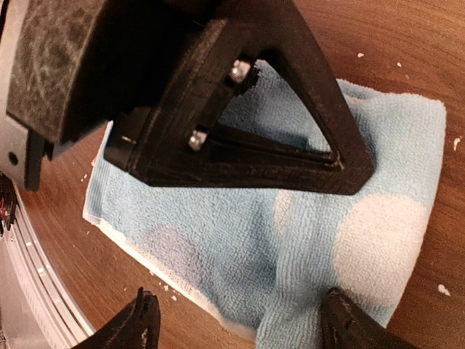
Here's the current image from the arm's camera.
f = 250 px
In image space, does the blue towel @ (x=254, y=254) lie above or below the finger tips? Above
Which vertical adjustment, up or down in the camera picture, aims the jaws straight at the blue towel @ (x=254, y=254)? Up
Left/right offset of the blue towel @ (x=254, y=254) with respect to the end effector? Right by 0.006 m
